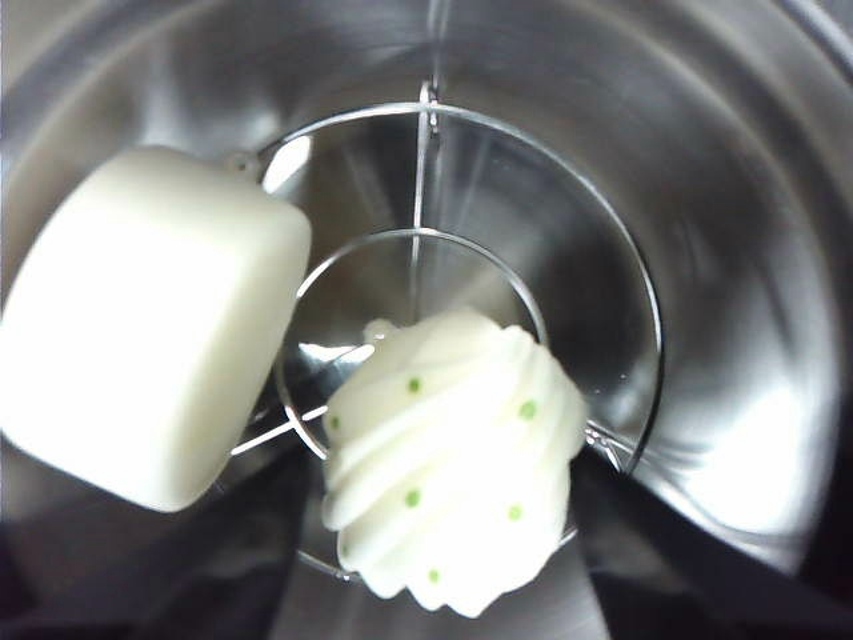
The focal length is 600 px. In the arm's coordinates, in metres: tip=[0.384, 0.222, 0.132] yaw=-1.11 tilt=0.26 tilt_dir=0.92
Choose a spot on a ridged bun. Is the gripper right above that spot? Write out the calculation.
Ridged bun: pixel (453, 460)
Where the gripper would land: (441, 462)
Gap right in the picture ~ 0.004 m
Gap up in the picture ~ 0.008 m
Picture right, in the arm's axes = (cos(yaw), sin(yaw)) = (cos(-1.11), sin(-1.11)) = (0.445, -0.896)
Picture up, in the arm's axes = (-sin(yaw), cos(yaw)) = (0.896, 0.445)
Move = gap right * picture right + gap up * picture up = 0.004 * (0.445, -0.896) + 0.008 * (0.896, 0.445) = (0.009, 0.000) m
Target = tip + move = (0.384, 0.222) + (0.009, 0.000) = (0.393, 0.222) m
Length of the move = sqrt(0.009**2 + 0.000**2) = 0.009 m
Lined up (within 0.02 m)? 0.009 < 0.02, so yes
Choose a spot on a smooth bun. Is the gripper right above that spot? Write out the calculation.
Smooth bun: pixel (148, 327)
Where the gripper would land: (441, 462)
Gap right in the picture ~ -0.040 m
Gap up in the picture ~ 0.032 m
Picture right, in the arm's axes = (cos(yaw), sin(yaw)) = (cos(-1.11), sin(-1.11)) = (0.445, -0.896)
Picture up, in the arm's axes = (-sin(yaw), cos(yaw)) = (0.896, 0.445)
Move = gap right * picture right + gap up * picture up = -0.040 * (0.445, -0.896) + 0.032 * (0.896, 0.445) = (0.011, 0.050) m
Target = tip + move = (0.384, 0.222) + (0.011, 0.050) = (0.395, 0.272) m
Length of the move = sqrt(0.011**2 + 0.050**2) = 0.051 m
Lined up (within 0.02 m)? 0.051 >= 0.02, so no
